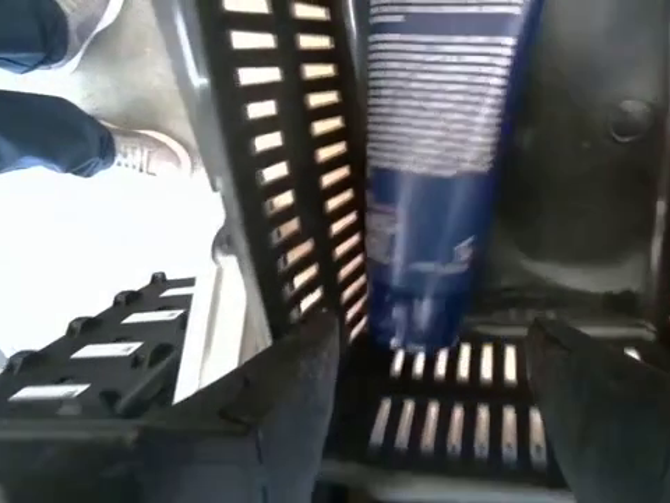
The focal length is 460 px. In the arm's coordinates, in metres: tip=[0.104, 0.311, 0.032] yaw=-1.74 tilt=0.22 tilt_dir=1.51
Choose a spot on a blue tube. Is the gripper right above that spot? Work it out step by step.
Blue tube: at (447, 44)
Going straight down, the gripper lands at: (441, 303)
Error right in the image ≈ -0.003 m
Error up in the image ≈ 0.064 m
Image right, in the arm's axes = (cos(yaw), sin(yaw)) = (cos(-1.74), sin(-1.74)) = (-0.168, -0.986)
Image up, in the arm's axes = (-sin(yaw), cos(yaw)) = (0.986, -0.168)
Move = error right × image right + error up × image up = -0.003 × (-0.168, -0.986) + 0.064 × (0.986, -0.168) = (0.064, -0.008) m
Goal = tip + move = (0.104, 0.311) + (0.064, -0.008) = (0.168, 0.303) m
Length of the move = √(0.064² + (-0.008)²) = 0.064 m
Lined up (within 0.02 m)? 0.064 ≥ 0.02, so no
